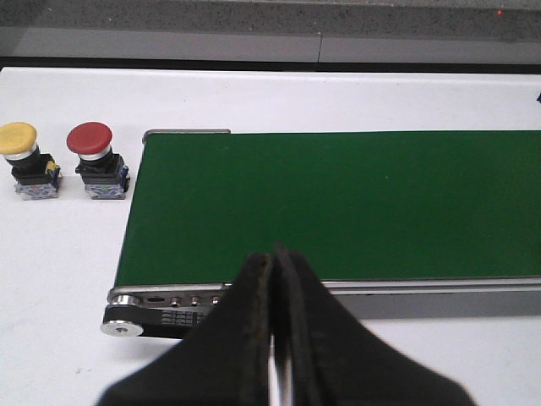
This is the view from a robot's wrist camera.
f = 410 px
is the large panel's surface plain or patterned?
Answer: Plain, no visible pattern.
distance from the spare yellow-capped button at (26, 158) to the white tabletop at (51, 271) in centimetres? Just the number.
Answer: 10
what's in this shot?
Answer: A dark green panel in a metal-edged frame sits on a white tabletop, with a yellow-capped and a red-capped button to its left and a blurry dark shape in front.
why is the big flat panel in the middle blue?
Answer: It's not blue, it's dark green.
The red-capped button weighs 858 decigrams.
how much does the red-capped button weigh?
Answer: The red-capped button weighs 858 decigrams.
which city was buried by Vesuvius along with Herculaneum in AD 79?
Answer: Pompeii
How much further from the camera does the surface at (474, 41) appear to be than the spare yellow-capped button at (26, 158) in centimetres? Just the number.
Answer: 16
